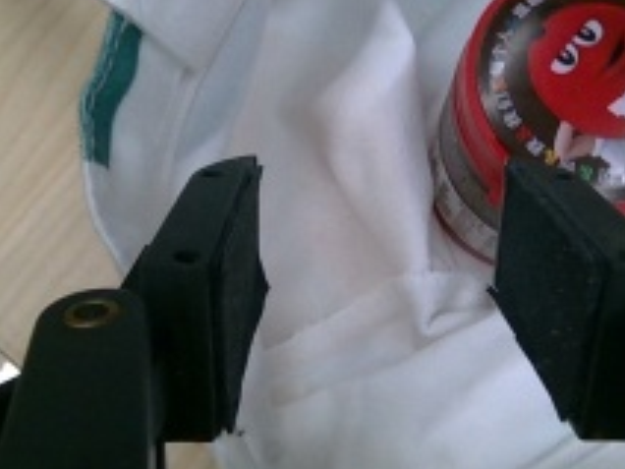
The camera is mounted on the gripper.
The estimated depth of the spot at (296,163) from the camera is 21 cm.
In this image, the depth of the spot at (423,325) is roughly 17 cm.
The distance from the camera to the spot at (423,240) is 17 cm.
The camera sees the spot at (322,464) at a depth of 16 cm.
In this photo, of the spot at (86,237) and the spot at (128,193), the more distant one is the spot at (86,237).
